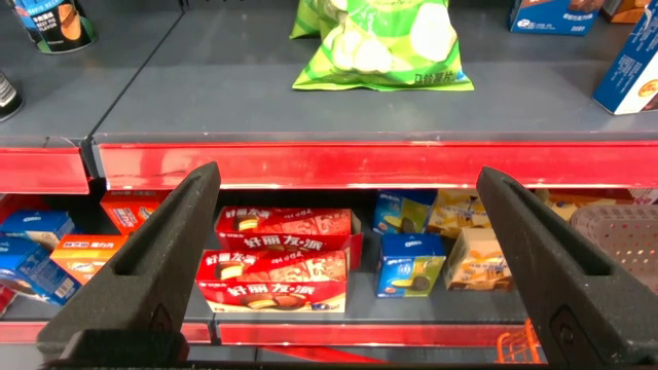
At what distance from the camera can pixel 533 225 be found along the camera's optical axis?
92mm

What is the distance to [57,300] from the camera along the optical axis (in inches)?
23.42

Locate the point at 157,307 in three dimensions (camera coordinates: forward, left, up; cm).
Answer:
(7.5, 3.8, -2.8)

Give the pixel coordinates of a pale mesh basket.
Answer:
(617, 231)

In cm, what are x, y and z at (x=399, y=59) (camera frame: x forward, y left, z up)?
(30.6, -6.4, 11.4)

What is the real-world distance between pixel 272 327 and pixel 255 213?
0.644 feet

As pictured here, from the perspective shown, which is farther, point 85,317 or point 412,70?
point 412,70

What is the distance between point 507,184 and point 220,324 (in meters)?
0.565

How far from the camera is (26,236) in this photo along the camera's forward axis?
0.554 m

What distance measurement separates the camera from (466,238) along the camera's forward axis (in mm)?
542

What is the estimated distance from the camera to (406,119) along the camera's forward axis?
0.309 metres

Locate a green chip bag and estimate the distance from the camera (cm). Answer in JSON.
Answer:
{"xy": [380, 41], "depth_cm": 29.7}

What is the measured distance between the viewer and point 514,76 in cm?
37.2

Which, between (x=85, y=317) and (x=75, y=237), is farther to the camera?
(x=75, y=237)

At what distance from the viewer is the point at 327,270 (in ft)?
1.672

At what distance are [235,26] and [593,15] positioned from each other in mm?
462

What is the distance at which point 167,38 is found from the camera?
1.366 ft

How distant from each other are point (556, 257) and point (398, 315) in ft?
1.747
